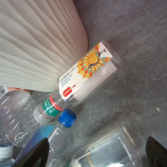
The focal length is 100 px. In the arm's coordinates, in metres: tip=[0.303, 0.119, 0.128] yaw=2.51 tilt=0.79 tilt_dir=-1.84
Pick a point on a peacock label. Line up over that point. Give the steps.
Peacock label: at (88, 73)
Where the gripper would land: (108, 132)
Gap right in the picture ≈ -0.031 m
Gap up in the picture ≈ 0.088 m
Picture right, in the arm's axes = (cos(yaw), sin(yaw)) = (cos(2.51), sin(2.51)) = (-0.807, 0.590)
Picture up, in the arm's axes = (-sin(yaw), cos(yaw)) = (-0.590, -0.807)
Move = gap right · picture right + gap up · picture up = -0.031 · (-0.807, 0.590) + 0.088 · (-0.590, -0.807) = (-0.027, -0.089) m
Target = tip + move = (0.303, 0.119) + (-0.027, -0.089) = (0.276, 0.030) m
Length of the move = √((-0.027)² + (-0.089)²) = 0.093 m
Lined up before moving (within 0.02 m)? 0.093 ≥ 0.02, so no
